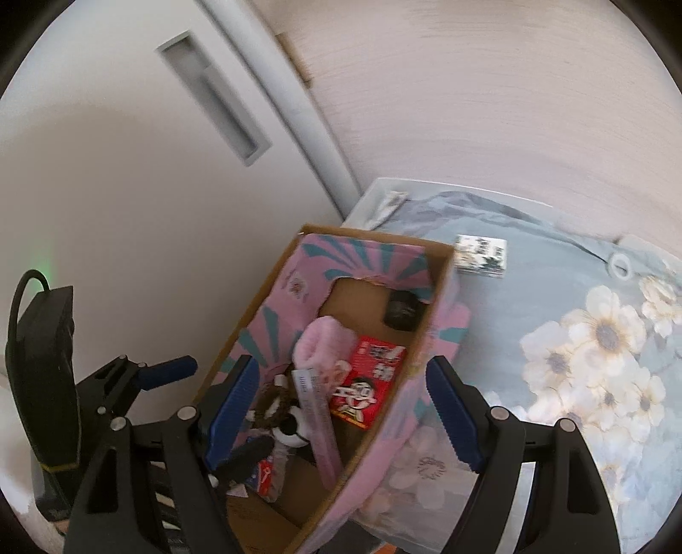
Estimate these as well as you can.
Which sits in front relative to the camera, the surface at (x=249, y=178) or the flowery blue cover @ (x=554, y=362)?

The flowery blue cover @ (x=554, y=362).

Judging by depth only, is the surface at (x=203, y=128) nearer to the viewer than the surface at (x=414, y=407)?

nope

Report the depth value at the white door @ (x=128, y=192). Give it in meters. No need to be exact.

I'd say 0.20 m.

